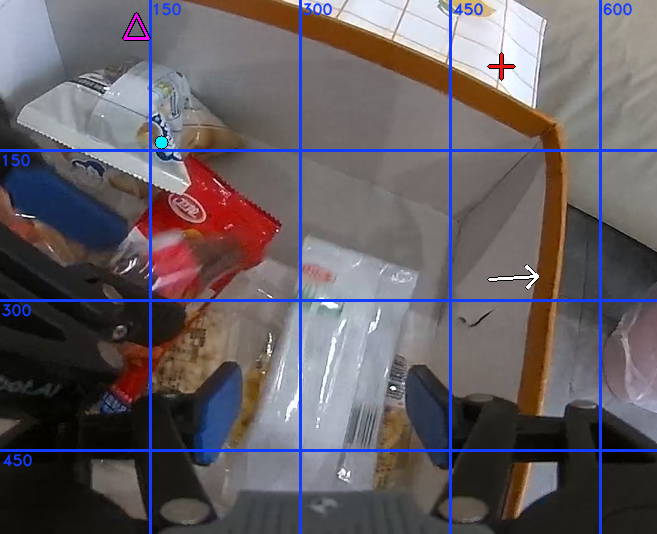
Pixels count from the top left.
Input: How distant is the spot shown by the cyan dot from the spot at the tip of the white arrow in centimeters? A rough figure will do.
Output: 18
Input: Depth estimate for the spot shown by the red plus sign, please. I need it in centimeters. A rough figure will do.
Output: 39
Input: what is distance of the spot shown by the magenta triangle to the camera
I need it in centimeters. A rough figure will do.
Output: 22
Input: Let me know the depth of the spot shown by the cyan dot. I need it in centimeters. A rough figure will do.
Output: 21
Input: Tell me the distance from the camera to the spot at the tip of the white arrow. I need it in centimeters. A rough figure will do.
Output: 19
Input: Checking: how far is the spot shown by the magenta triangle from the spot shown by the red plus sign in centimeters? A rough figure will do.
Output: 32
